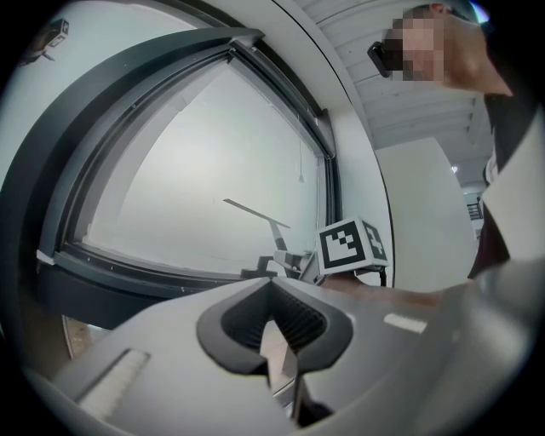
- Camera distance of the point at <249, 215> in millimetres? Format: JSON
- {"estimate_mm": 349}
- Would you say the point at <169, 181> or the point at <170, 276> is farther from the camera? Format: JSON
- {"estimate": "point at <169, 181>"}
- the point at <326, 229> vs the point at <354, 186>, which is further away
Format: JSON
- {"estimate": "point at <354, 186>"}
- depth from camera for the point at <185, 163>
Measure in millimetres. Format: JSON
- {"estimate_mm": 235}
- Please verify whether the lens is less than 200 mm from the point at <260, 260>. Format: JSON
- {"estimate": false}
